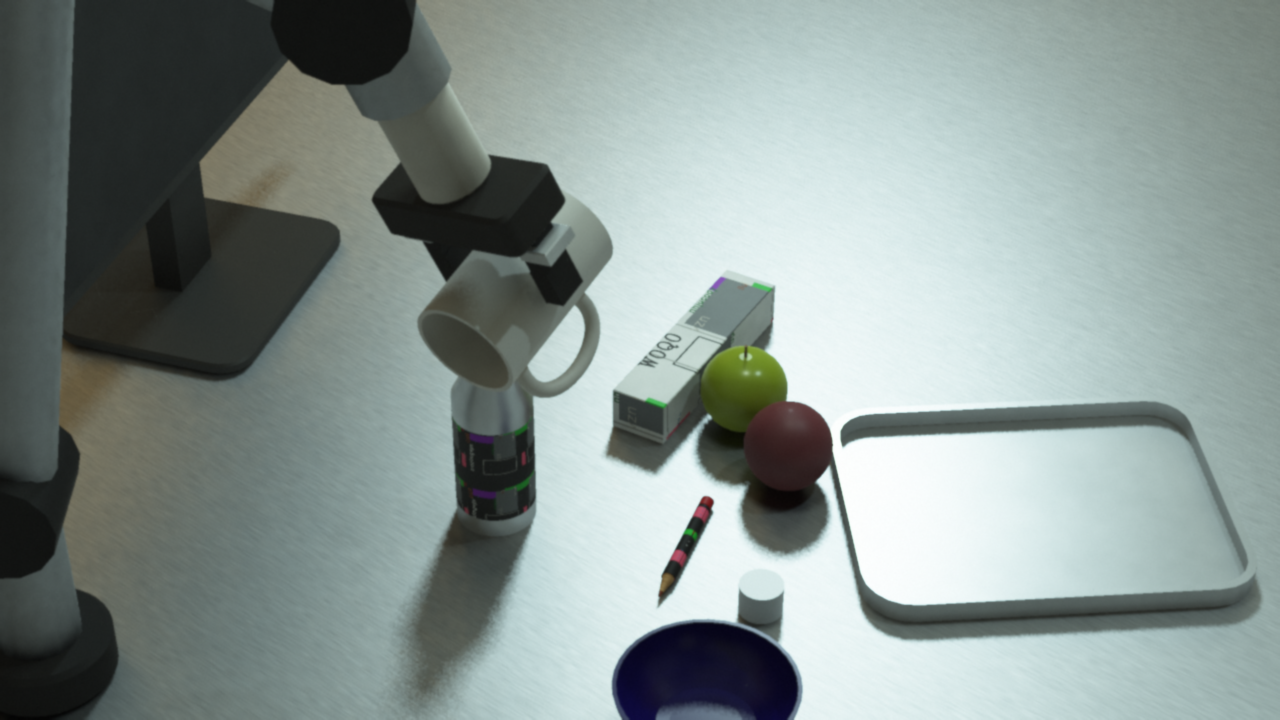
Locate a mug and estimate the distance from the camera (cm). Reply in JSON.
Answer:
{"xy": [515, 312], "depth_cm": 133.8}

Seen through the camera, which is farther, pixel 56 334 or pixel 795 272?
pixel 795 272

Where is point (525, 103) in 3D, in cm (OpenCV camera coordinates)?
(-10.8, -24.1, 216.7)

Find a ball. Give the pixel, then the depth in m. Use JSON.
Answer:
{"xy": [788, 445], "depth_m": 1.679}

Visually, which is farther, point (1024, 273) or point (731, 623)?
point (1024, 273)

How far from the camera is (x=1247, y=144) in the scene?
211.6 cm

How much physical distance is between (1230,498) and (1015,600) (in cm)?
20.4

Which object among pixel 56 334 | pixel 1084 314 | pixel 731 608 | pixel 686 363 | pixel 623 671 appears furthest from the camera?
pixel 1084 314

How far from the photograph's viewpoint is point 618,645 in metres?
1.59

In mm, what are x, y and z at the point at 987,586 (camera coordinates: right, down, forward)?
(246, 161, 1636)

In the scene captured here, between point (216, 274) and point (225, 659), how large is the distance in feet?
1.47

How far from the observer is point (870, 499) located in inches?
67.36

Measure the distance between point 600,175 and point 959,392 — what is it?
0.43m

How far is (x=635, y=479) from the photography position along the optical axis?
5.684ft

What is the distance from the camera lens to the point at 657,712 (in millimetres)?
1534

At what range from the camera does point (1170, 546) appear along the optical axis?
1671 mm

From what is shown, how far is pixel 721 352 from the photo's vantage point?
176.9 centimetres

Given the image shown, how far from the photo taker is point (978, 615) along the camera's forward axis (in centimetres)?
161.2

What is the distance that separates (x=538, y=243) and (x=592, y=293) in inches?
24.05
